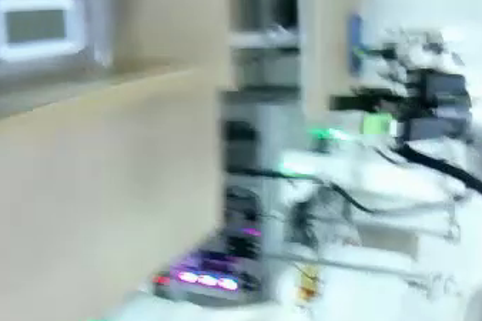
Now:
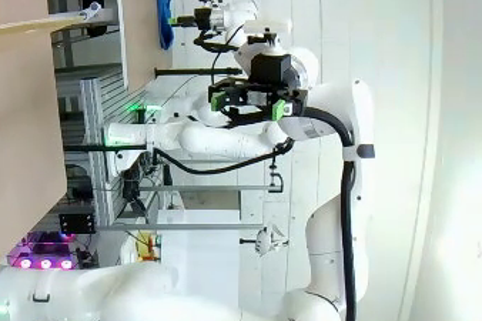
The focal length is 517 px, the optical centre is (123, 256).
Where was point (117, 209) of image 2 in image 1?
[286, 238]
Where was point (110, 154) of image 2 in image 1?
[283, 182]
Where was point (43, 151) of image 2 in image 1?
[196, 185]
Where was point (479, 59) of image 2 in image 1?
out of view
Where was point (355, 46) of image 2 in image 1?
out of view
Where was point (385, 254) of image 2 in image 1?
out of view
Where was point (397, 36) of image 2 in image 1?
out of view
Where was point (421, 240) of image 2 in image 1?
out of view
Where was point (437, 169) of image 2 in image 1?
out of view
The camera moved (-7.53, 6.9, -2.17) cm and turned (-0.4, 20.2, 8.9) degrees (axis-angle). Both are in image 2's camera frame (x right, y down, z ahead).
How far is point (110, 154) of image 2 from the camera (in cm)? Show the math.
Same point in image 1: (283, 182)
Lens distortion: too large to triangulate
Depth ~ 197.4 cm
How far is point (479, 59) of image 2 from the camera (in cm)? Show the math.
Same point in image 1: out of view, so can't triangulate
Depth ~ 233.9 cm
